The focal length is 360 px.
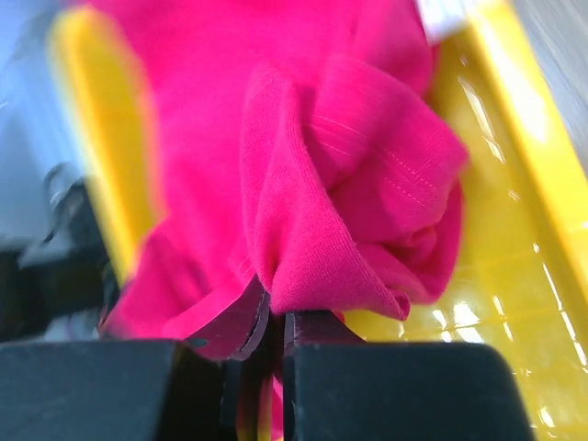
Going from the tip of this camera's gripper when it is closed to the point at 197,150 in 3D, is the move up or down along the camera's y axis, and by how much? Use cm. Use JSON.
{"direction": "up", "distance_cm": 5.3}

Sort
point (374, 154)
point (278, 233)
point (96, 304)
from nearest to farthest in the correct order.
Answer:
point (278, 233) < point (374, 154) < point (96, 304)

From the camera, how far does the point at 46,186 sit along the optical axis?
1.330ft

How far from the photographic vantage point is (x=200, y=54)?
0.172m

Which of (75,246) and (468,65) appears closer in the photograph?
(468,65)

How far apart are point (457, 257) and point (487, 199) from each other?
0.030 meters

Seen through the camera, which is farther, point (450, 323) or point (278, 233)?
point (450, 323)

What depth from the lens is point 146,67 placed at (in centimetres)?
17.9

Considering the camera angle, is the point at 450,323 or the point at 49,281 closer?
the point at 450,323

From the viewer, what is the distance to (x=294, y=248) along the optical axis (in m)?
0.098

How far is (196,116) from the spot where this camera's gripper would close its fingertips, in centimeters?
8.5

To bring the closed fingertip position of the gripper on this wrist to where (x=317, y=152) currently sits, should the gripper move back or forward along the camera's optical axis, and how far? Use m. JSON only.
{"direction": "back", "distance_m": 0.029}

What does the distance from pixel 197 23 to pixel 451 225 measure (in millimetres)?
150

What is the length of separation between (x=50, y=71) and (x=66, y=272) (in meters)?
0.208

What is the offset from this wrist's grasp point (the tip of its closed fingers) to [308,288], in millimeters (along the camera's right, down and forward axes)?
(8, -3, -56)

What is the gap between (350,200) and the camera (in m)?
0.131

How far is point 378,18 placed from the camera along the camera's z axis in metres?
0.136

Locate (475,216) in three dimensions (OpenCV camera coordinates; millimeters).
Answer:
(83, -3, 166)

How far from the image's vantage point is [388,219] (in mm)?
131

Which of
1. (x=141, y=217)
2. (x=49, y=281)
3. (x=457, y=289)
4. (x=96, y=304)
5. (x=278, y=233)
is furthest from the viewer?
(x=96, y=304)

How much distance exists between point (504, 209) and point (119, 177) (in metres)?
0.230

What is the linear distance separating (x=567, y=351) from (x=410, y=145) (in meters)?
0.116

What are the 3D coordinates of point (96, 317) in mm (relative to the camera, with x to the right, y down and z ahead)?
(-191, 91, 346)

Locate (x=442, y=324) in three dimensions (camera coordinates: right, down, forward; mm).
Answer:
(74, 51, 182)

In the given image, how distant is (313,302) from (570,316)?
126mm

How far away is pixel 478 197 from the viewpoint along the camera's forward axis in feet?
0.540

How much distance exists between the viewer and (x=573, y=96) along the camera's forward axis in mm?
141
